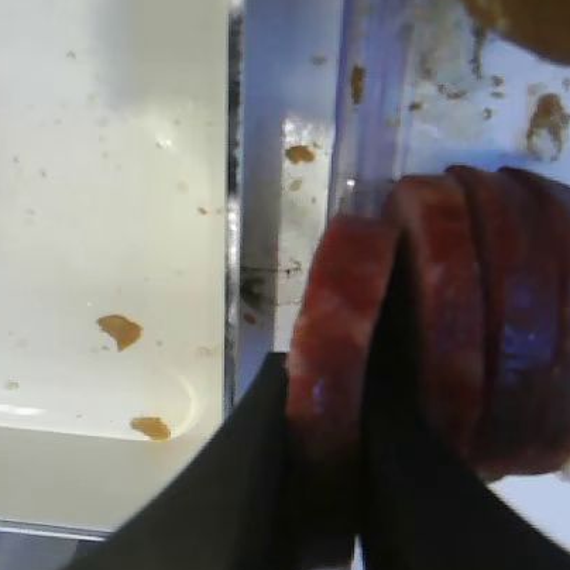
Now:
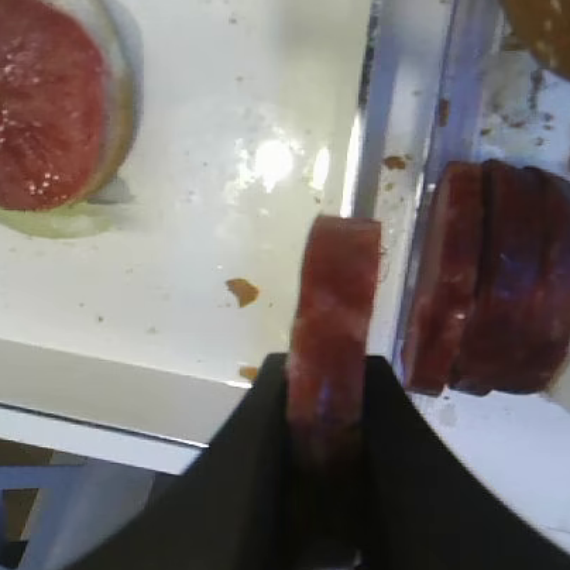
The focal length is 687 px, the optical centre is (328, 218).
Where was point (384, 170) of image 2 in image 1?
[287, 164]
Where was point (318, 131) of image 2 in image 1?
[189, 121]
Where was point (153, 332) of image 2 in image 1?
[14, 386]
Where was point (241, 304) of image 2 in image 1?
[121, 345]
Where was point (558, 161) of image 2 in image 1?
[512, 139]
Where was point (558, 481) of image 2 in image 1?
[530, 509]
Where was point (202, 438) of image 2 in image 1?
[87, 518]
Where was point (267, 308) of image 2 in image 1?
[155, 348]
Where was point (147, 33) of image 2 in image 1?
out of view
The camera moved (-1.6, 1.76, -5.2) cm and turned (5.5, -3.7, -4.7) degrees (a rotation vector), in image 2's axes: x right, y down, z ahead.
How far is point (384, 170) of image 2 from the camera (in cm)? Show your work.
In image 1: (287, 164)
Lens distortion: small
With the camera's turn undone = (287, 164) rotated by (-5.5, 3.7, 4.7) degrees = (333, 229)
Parallax in y = 229 - 170 = 59 px
Pixels from centre = 229 - 218 = 11 px
Depth = (focal length × move down - pixels from centre × move ahead) / parallax = (687 × 1.76 - 11 × (-5.2)) / 59 = (1209.12 - (-57.2)) / 59 = 1266.32 / 59 = 21.5 cm
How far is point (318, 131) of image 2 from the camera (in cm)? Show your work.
In image 1: (189, 121)
Lens distortion: small
With the camera's turn undone = (189, 121) rotated by (-5.5, 3.7, 4.7) degrees = (241, 179)
Parallax in x = 241 - 318 = -77 px
Pixels from centre = 241 - 328 = -87 px
Depth = (focal length × move right - pixels from centre × move ahead) / parallax = (687 × (-1.6) - (-87) × (-5.2)) / (-77) = (-1099.2 - 452.4) / (-77) = -1551.6 / (-77) = 20.2 cm
